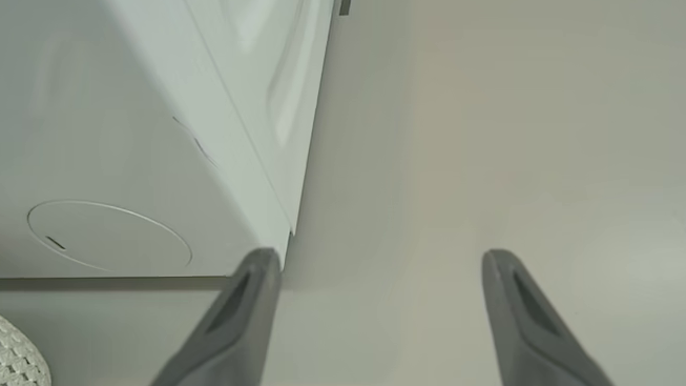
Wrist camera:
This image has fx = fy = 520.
Could you estimate how far the spot at column 435, row 194 is from the camera?
=> I'd estimate 455 millimeters.
Where along the depth axis is the spot at column 470, row 8, counting from the camera?
=> It's about 611 millimeters away.
what is distance between the spot at column 63, row 352 and the spot at column 470, row 8
=> They're about 543 millimeters apart.
distance from the spot at column 463, row 57 to the spot at column 124, row 295?
=> I'd say 409 millimeters.
What distance separates the spot at column 4, row 200 from the camera?
=> Maybe 327 millimeters.
What is the distance between the camera and the spot at column 124, row 295?
=> The spot at column 124, row 295 sits about 439 millimeters away.
What is the distance between the camera and the spot at column 63, row 352?
=> Somewhere near 414 millimeters.
